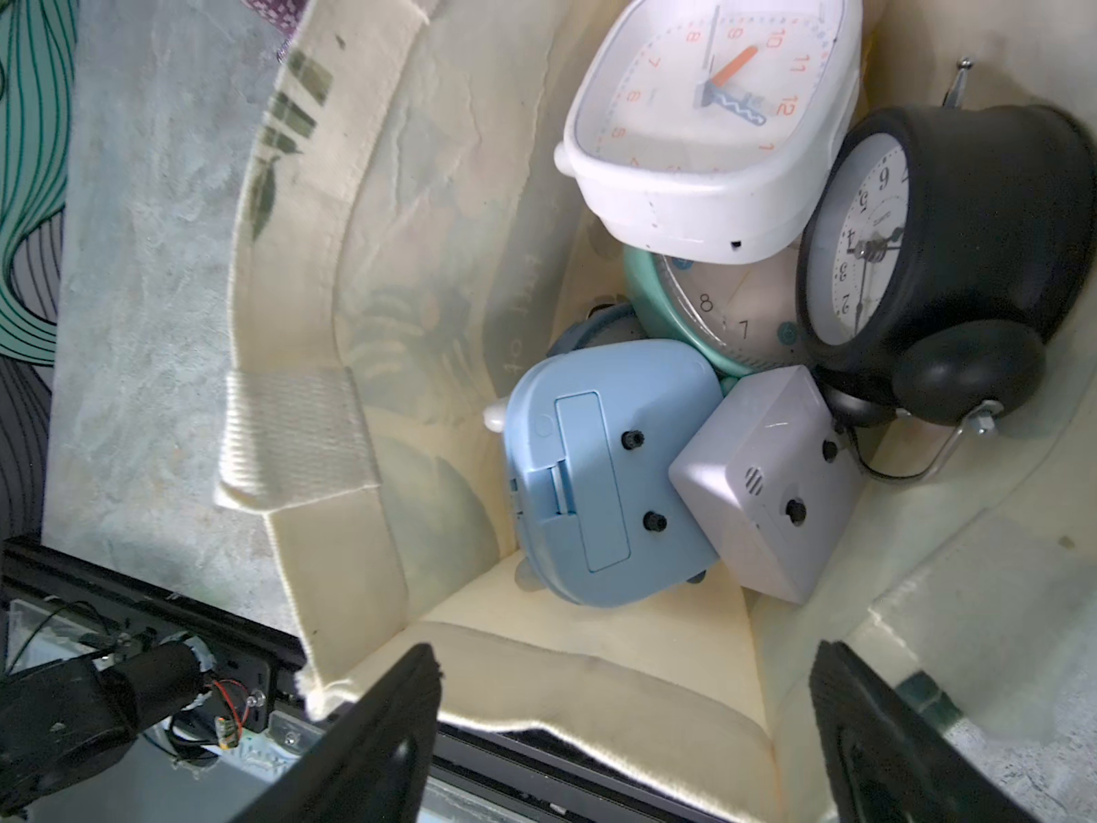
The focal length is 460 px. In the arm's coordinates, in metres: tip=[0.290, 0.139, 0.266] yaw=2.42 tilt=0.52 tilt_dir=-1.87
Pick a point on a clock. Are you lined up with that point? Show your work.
Clock: at (718, 92)
Going straight down, the gripper lands at: (665, 562)
Error right in the picture ≈ 0.017 m
Error up in the picture ≈ 0.153 m
Picture right, in the arm's axes = (cos(yaw), sin(yaw)) = (cos(2.42), sin(2.42)) = (-0.751, 0.661)
Picture up, in the arm's axes = (-sin(yaw), cos(yaw)) = (-0.661, -0.751)
Move = error right × picture right + error up × picture up = 0.017 × (-0.751, 0.661) + 0.153 × (-0.661, -0.751) = (-0.114, -0.104) m
Target = tip + move = (0.290, 0.139) + (-0.114, -0.104) = (0.176, 0.035) m
Distance to move = √((-0.114)² + (-0.104)²) = 0.154 m
Lined up (within 0.02 m)? 0.154 ≥ 0.02, so no
